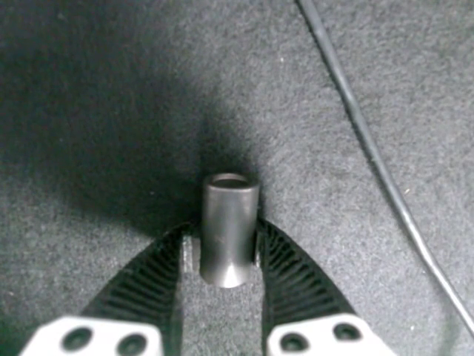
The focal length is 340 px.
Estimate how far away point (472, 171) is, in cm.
12.0
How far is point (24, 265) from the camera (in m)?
0.125
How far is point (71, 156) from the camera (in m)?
0.114
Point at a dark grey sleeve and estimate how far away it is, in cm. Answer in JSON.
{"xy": [229, 222], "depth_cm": 10.8}
